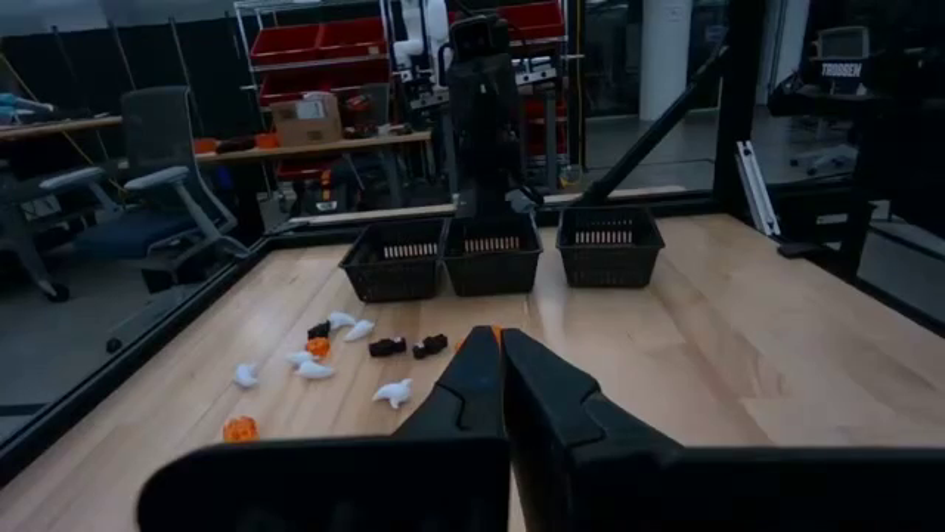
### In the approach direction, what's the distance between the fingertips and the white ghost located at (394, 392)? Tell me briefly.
23 cm from the fingertips.

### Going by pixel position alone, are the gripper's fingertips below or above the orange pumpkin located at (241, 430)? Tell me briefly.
The gripper's fingertips appear above the orange pumpkin located at (241, 430) in the photo.

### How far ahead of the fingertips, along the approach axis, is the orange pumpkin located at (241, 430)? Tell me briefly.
Around 20 cm to go.

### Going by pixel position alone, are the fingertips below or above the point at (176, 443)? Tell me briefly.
The fingertips appear above the point at (176, 443) in the frame.

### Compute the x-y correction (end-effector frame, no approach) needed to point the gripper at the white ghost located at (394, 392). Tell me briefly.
8 cm left and 17 cm down in the gripper frame.

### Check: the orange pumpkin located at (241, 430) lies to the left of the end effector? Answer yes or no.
Yes

